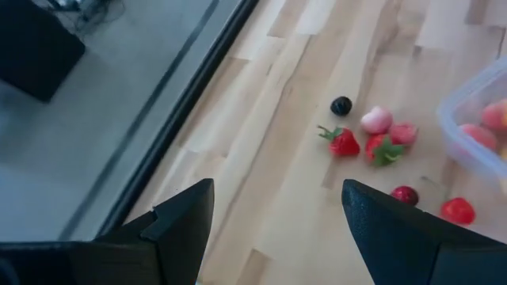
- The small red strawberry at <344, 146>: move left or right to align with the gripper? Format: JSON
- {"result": "left"}
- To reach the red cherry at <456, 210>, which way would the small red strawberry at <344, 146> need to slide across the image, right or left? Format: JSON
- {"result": "right"}
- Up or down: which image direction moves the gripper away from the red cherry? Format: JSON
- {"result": "up"}
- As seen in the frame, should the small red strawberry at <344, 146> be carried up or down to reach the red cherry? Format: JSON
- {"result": "down"}
